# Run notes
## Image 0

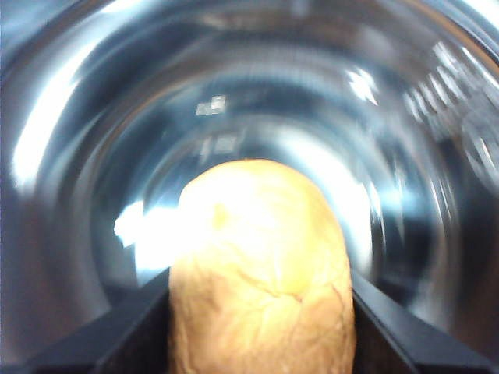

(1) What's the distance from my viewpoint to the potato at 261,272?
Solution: approximately 0.083 m
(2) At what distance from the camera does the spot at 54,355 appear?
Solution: approximately 0.070 m
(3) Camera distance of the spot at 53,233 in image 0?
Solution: approximately 0.154 m
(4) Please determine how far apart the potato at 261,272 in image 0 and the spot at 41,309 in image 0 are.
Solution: approximately 0.111 m
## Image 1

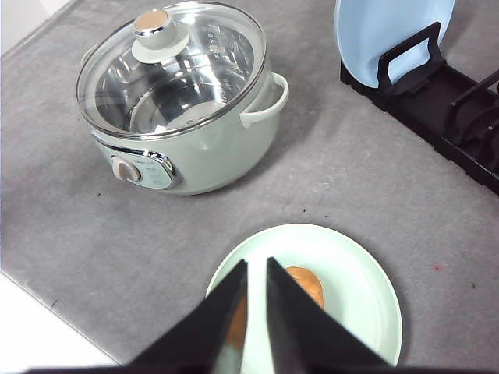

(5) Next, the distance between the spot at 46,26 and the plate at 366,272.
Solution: approximately 0.863 m
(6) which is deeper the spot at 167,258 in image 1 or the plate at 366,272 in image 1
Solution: the spot at 167,258 in image 1
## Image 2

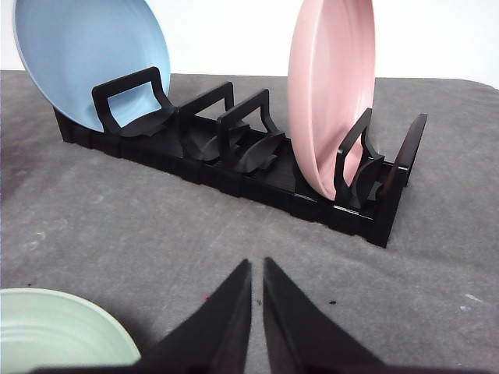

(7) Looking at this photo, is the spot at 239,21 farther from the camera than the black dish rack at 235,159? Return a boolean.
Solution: true
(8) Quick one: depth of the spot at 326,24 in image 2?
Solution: approximately 0.316 m
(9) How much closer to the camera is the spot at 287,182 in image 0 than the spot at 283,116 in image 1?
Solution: 0.438 m
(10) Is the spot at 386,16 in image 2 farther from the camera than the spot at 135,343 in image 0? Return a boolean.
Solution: true
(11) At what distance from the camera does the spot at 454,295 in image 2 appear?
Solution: approximately 0.259 m
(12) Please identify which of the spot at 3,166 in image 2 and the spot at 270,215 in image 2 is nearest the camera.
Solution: the spot at 270,215 in image 2
